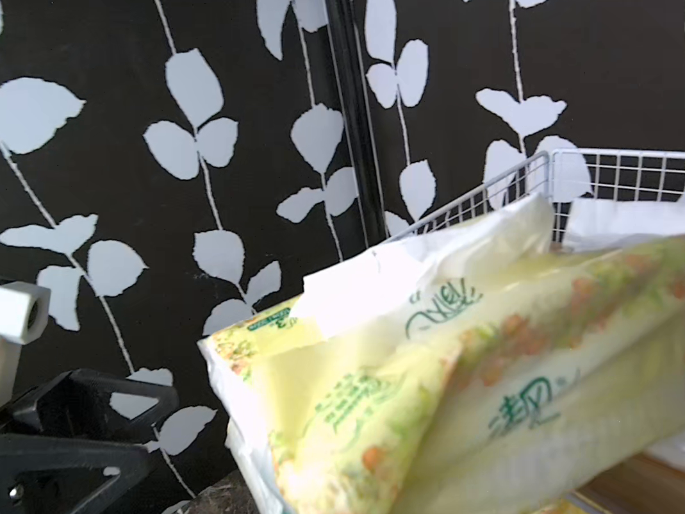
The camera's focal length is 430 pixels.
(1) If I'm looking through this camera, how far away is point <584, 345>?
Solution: 110 millimeters
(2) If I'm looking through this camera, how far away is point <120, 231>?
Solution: 600 millimeters
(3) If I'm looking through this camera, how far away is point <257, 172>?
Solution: 704 millimeters
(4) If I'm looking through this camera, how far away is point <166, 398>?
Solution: 321 millimeters
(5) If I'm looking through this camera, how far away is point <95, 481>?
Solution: 230 millimeters
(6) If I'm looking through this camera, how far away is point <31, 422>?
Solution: 253 millimeters
